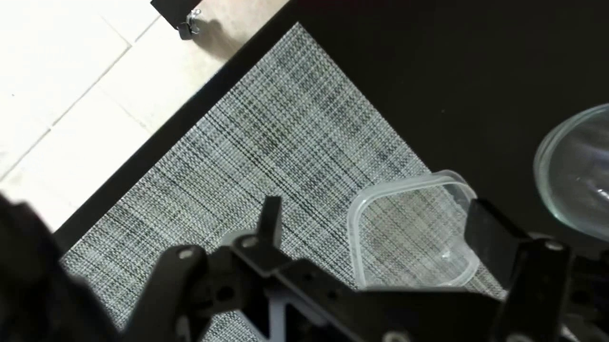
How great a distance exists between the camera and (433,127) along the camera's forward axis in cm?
24.6

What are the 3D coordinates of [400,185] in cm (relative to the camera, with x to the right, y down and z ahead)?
(6.8, 1.0, 25.4)

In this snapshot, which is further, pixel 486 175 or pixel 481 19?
pixel 486 175

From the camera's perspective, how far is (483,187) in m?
0.27

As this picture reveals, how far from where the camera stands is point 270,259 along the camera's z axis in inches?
4.08

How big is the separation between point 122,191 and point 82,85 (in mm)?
834

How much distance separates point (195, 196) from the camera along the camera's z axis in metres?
0.24

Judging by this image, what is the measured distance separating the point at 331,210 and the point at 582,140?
0.18m

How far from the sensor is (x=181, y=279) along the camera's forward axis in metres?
0.10

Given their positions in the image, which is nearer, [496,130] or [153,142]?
[153,142]

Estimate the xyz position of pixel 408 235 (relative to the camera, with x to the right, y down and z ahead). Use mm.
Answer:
(79, 49, 269)

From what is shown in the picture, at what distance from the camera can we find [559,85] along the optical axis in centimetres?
24.8

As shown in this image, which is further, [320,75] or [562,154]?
[562,154]

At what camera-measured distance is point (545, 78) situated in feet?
0.80

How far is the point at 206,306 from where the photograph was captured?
0.365 feet

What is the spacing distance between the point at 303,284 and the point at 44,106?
1078 millimetres

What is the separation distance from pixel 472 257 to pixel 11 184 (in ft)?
3.83

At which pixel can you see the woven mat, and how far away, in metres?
(267, 138), 0.233 metres
